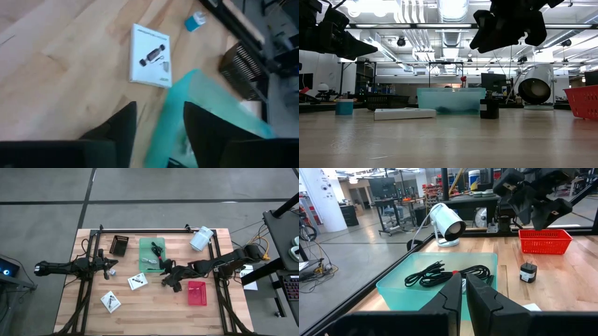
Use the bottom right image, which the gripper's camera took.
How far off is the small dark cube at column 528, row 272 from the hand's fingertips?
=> 0.356 m.
